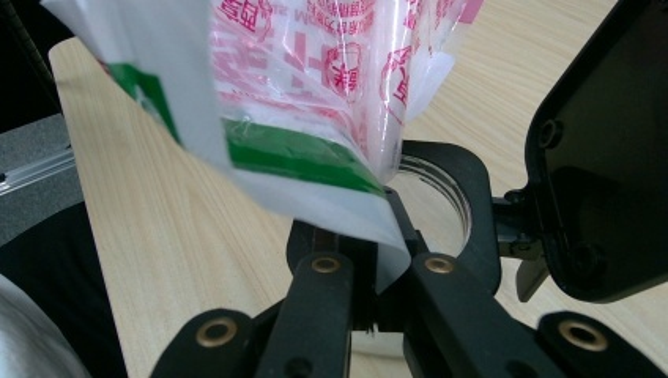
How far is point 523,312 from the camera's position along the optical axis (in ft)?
0.60

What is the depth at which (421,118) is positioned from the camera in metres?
0.28

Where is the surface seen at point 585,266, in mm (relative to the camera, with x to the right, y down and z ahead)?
(69, 21, 93)

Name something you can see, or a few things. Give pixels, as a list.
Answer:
- plastic bag (315, 71)

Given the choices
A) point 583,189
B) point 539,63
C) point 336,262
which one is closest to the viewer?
point 336,262

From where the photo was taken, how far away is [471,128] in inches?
10.59

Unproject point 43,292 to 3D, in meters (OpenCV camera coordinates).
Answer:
(-0.242, 0.087, 0.284)

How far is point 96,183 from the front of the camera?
259 millimetres

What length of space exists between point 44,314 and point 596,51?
38.4 centimetres

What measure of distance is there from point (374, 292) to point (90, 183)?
0.873 ft

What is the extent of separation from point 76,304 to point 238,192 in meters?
0.18

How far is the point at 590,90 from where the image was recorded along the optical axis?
0.346 ft

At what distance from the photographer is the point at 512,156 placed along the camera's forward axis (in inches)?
9.78

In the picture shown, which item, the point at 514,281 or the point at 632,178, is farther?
the point at 514,281

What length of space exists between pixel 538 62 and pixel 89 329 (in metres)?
0.46

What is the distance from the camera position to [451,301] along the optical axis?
61mm

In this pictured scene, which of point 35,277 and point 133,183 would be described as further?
point 35,277

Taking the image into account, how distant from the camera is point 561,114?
11.8 centimetres
